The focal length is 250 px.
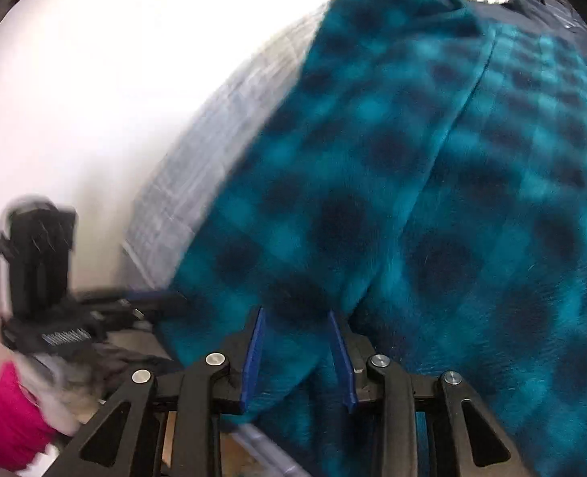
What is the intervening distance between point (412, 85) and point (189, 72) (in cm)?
31.2

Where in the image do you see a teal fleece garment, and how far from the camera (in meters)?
[410,170], 0.129 meters

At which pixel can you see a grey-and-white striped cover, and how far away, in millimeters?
(209, 150), 245 millimeters

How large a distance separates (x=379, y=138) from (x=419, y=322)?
4.39 inches

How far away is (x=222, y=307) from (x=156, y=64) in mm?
338

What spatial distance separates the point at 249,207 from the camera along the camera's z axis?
0.175m

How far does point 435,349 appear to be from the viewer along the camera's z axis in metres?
0.099

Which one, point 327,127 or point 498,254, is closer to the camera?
point 498,254

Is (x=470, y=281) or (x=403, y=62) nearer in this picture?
(x=470, y=281)

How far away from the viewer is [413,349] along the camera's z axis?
10.4 centimetres

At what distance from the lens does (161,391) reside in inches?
2.33

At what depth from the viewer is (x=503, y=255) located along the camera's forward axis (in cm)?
9.5

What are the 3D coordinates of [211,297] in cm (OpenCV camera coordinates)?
(-5.7, 4.0, 16.3)

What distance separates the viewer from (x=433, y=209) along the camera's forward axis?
120 mm

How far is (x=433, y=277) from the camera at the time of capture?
111 millimetres

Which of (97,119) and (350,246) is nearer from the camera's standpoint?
(350,246)

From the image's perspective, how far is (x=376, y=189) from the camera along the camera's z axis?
0.446 ft

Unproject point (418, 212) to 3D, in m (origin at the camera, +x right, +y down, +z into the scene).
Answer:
(0.068, -0.014, 0.124)
